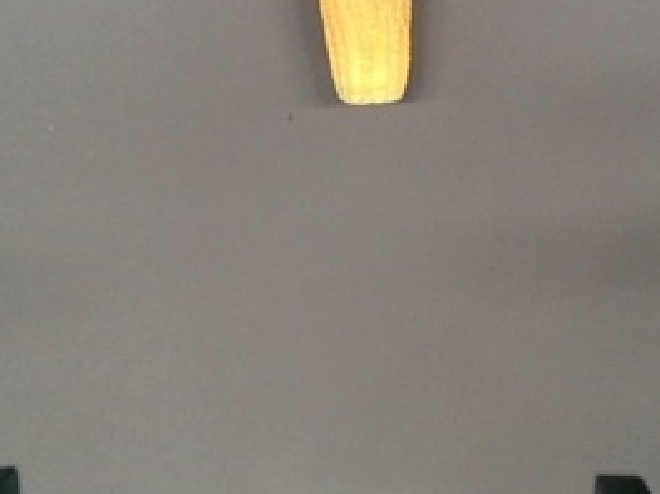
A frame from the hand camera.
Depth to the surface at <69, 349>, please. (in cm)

59.9 centimeters

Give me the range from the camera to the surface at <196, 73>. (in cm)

53.6 centimeters

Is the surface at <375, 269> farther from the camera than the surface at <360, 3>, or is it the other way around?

The surface at <375, 269>

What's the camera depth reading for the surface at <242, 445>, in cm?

61.7 centimeters

